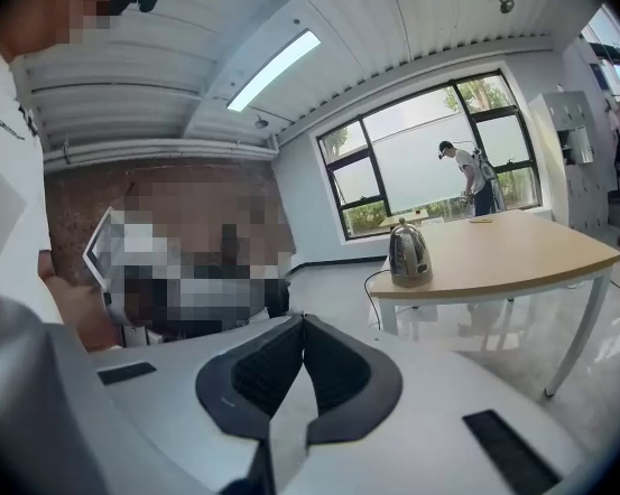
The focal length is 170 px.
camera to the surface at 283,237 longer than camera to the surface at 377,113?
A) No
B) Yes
B
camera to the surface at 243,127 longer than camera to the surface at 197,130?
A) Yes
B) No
A
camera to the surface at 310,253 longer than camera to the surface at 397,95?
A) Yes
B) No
A
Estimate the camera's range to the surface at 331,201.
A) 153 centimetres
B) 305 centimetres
B
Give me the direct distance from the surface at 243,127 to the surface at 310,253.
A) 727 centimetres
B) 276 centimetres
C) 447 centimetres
B
